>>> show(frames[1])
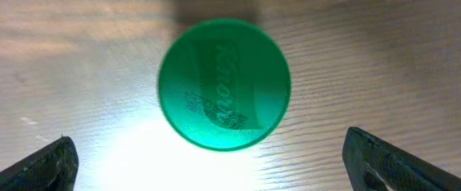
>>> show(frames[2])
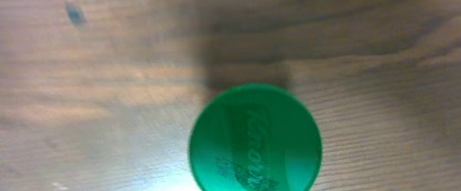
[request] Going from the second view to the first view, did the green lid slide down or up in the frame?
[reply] Up.
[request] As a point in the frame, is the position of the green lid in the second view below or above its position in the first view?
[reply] Below.
